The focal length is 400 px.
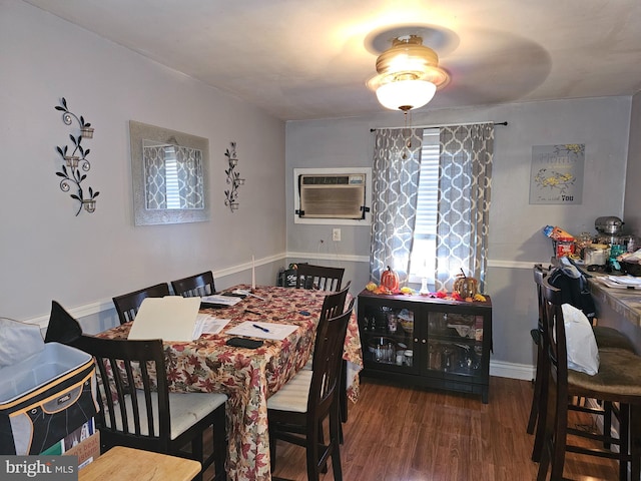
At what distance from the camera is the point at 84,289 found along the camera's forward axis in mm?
2066

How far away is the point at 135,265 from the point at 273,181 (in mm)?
1795

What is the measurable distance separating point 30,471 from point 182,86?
2.35 meters

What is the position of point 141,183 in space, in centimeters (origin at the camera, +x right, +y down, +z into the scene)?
(-105, -33, 236)

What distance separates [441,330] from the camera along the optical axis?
3.29 metres

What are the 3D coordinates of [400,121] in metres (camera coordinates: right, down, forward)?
(0.72, -1.08, 3.66)

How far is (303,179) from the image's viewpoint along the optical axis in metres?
4.05

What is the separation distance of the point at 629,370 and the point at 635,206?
5.19 ft

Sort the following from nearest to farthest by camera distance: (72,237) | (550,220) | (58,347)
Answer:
(58,347) → (72,237) → (550,220)

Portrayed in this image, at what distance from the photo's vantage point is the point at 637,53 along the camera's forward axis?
2.21 metres

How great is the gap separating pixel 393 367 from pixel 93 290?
2312mm

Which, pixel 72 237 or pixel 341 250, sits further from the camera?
pixel 341 250

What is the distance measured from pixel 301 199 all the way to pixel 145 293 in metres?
2.09

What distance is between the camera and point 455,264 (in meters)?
3.52

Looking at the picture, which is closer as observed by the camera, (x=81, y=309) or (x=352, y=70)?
(x=81, y=309)

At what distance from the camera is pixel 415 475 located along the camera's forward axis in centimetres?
223

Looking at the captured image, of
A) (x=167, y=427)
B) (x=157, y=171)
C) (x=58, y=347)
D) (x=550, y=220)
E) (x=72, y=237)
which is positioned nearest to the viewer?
(x=58, y=347)

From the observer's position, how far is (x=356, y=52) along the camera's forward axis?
2234 millimetres

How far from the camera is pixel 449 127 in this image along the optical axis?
3471 mm

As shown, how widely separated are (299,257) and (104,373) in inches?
107

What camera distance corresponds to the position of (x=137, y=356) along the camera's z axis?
1.44m

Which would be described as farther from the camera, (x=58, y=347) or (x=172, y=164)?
(x=172, y=164)

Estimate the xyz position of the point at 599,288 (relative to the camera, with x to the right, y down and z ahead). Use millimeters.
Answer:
(1424, 243, 2055)
